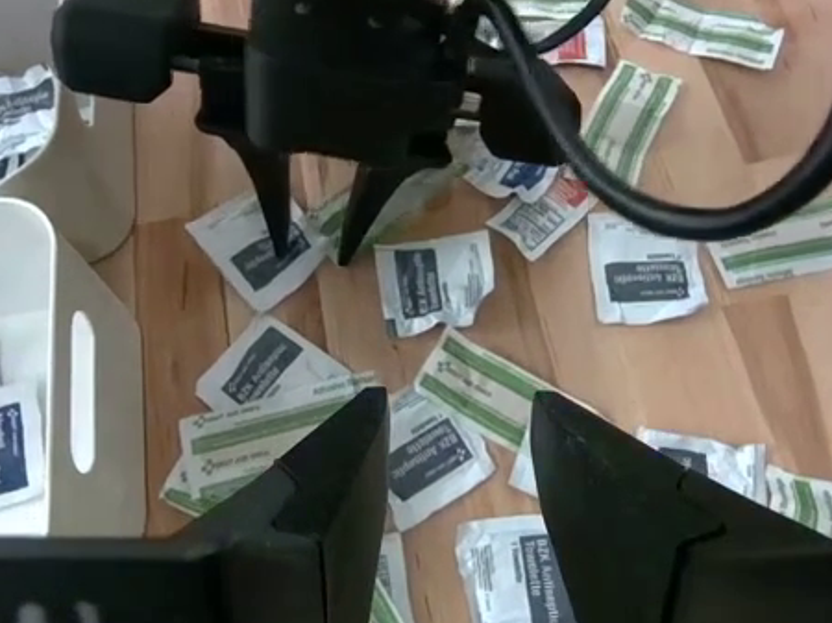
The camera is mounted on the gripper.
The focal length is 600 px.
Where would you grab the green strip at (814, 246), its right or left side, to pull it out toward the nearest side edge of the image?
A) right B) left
A) right

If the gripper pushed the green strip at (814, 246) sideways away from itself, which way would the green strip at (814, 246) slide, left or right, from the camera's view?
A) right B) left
A) right

